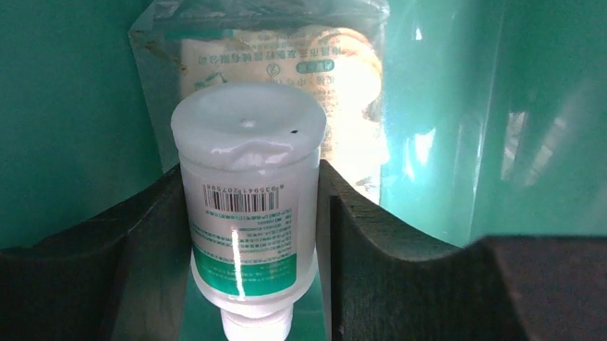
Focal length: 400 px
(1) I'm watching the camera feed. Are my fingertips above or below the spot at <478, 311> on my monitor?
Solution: Above
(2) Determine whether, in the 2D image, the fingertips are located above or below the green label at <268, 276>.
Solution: Above
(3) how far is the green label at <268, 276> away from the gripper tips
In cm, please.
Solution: About 4.2 cm
